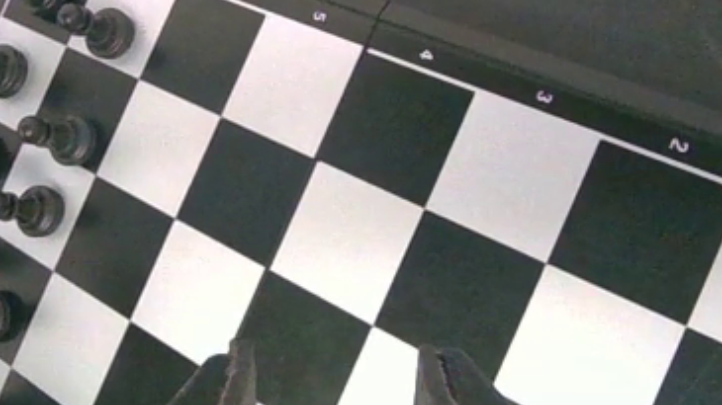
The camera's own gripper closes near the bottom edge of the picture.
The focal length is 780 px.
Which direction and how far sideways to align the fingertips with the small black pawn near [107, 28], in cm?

left 6.6 cm

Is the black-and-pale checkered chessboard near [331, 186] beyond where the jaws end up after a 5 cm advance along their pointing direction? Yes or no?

yes

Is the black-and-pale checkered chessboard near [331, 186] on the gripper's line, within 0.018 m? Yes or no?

no

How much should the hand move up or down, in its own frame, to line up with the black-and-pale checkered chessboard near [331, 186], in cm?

down 3.1 cm

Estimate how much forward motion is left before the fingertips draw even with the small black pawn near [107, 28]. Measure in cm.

14.6 cm

